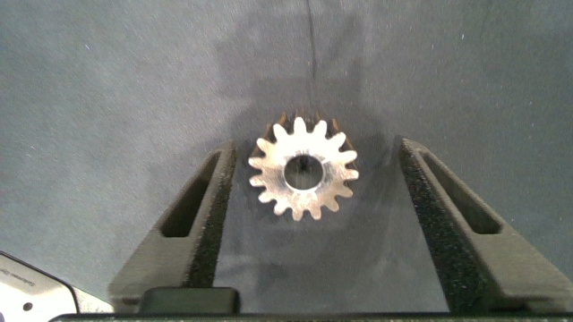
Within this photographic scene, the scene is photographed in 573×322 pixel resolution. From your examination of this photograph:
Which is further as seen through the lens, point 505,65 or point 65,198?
point 65,198

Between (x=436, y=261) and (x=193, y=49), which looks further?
(x=193, y=49)

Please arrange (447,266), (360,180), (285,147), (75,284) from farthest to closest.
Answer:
(75,284) > (360,180) > (285,147) > (447,266)

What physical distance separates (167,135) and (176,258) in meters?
0.077

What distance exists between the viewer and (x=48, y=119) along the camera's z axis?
13.2 cm

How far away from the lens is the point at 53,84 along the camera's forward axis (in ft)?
0.414

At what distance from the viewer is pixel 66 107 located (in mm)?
129

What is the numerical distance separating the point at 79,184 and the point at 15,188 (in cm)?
3.3

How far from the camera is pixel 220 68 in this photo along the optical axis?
0.399 feet

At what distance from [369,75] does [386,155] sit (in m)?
0.036

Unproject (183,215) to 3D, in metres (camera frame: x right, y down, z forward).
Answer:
(-0.033, 0.016, 0.088)

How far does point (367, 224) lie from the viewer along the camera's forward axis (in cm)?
14.5

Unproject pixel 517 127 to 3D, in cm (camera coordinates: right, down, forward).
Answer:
(9.9, -1.5, 12.5)

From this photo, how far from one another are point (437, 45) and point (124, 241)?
176 mm

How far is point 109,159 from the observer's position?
0.451 feet

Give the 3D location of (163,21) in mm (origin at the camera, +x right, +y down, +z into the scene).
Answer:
(-51, -57, 116)

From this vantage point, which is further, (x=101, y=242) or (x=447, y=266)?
(x=101, y=242)

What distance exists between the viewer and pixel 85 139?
0.441ft

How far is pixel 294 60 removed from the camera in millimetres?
119

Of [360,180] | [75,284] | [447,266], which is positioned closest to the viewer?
[447,266]

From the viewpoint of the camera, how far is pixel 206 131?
131mm

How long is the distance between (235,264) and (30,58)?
132 mm

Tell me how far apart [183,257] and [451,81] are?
0.119 meters
